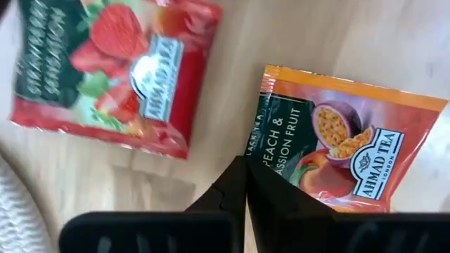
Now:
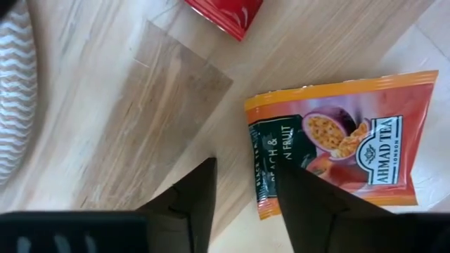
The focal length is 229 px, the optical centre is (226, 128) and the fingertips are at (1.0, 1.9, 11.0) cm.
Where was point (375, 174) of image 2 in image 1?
[362, 185]
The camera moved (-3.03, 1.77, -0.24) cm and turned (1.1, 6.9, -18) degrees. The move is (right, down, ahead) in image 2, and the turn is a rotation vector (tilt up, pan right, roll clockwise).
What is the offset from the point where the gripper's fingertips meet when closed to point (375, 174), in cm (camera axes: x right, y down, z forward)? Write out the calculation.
In image 1: (362, 185)
Lens distortion: small
With the camera's turn undone = (362, 185) rotated by (-1.1, -6.9, 18) degrees = (305, 220)
Shift in x = 305 - 375 = -70 px
Pixels from centre = 305 - 226 = 79 px
Depth = (focal length * move right - pixels from centre * move ahead) / shift = (229 * (-3.03) - 79 * (-0.24)) / (-70) = (-693.87 - (-18.96)) / (-70) = -674.91 / (-70) = 9.6 cm
Right of the camera = (x - centre x) * depth / focal length = (375 - 226) * 9.6 / 229 = 6.2 cm
Down from the camera = (y - centre y) * depth / focal length = (174 - 128) * 9.6 / 229 = 1.9 cm
From the fingertips = (right, down, depth) - fingertips = (6.2, 1.9, 9.6) - (1.0, 1.9, 11.0) = (5.2, 0.0, -1.4) cm
If I closed now, would that point be between the fingertips? no
